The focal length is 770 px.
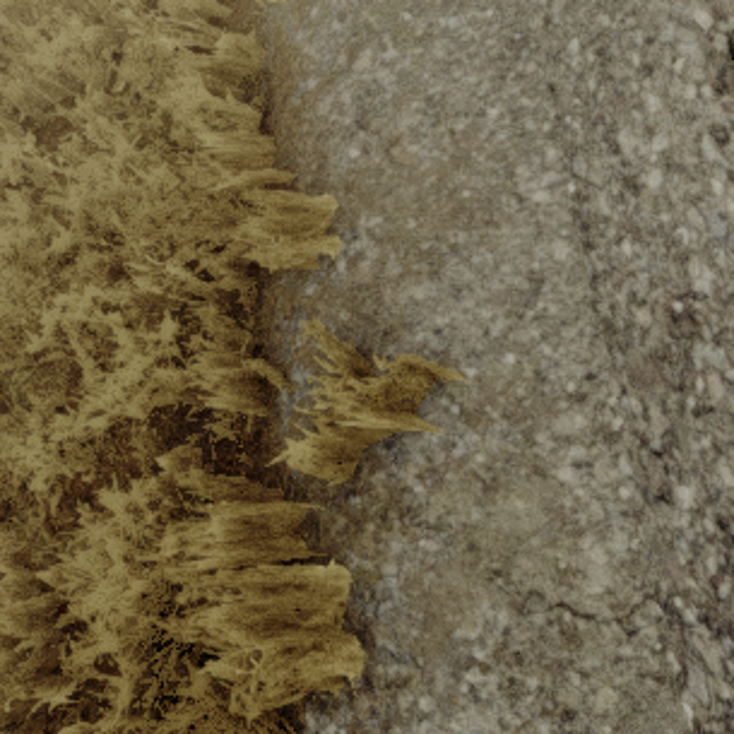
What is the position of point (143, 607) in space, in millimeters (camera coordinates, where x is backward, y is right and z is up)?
(-3188, -928, -959)

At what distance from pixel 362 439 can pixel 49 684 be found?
6.16ft

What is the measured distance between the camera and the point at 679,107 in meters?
2.71

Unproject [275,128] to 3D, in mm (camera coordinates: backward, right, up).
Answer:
(-3715, -467, 1203)

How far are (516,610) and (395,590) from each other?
15.6 inches

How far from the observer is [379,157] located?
3172mm

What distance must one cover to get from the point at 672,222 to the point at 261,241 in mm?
1524

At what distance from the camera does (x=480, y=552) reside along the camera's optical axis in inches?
106

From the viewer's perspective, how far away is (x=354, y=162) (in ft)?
10.5

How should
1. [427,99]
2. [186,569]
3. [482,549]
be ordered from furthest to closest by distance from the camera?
[427,99] > [186,569] > [482,549]

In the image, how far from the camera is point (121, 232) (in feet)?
12.4

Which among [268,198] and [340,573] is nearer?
[340,573]

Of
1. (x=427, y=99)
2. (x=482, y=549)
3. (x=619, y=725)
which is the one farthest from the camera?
(x=427, y=99)

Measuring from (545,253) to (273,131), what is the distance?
1600 millimetres

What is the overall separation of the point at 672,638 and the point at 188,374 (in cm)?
203

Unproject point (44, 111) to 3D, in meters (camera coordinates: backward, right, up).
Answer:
(-4.57, -2.09, 1.65)

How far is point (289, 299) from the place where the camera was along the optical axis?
11.1 ft

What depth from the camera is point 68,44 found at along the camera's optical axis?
403 cm

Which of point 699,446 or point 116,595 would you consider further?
point 116,595

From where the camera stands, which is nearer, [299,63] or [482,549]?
[482,549]

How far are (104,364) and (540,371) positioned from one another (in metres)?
2.30

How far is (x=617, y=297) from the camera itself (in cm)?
273

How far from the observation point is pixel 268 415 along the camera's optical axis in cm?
347
